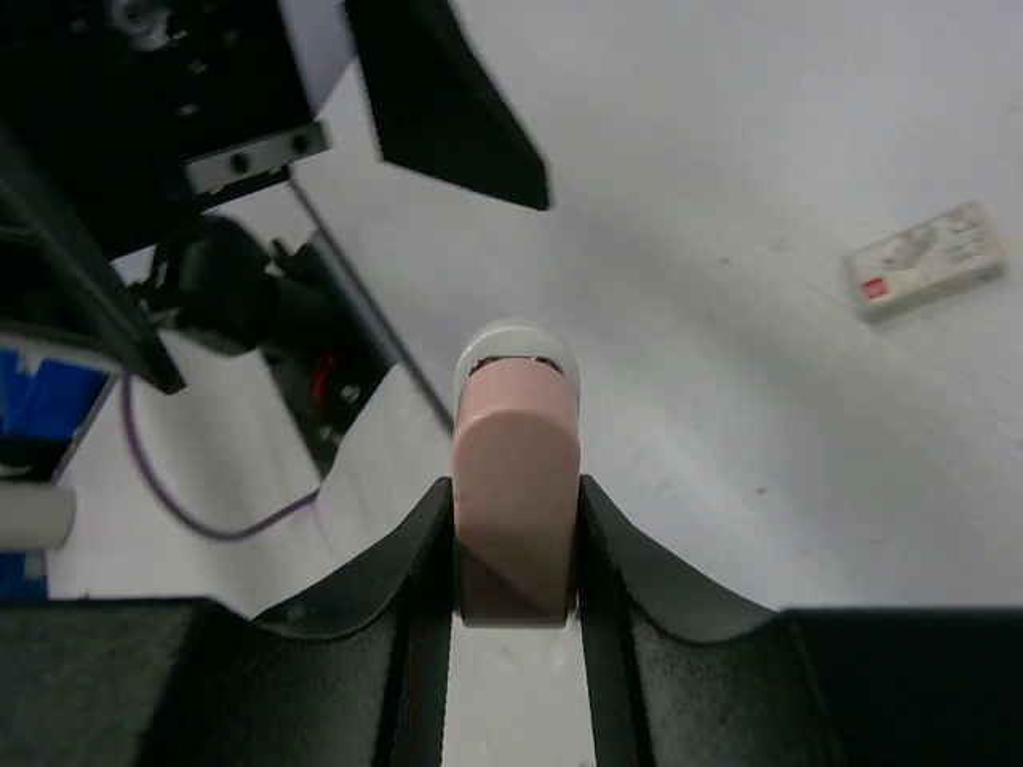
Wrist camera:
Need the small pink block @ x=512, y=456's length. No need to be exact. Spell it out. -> five centimetres
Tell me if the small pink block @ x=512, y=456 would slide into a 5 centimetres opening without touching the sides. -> yep
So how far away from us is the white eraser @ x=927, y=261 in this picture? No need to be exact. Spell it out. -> twenty-six centimetres
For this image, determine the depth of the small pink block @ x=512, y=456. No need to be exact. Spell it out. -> eleven centimetres
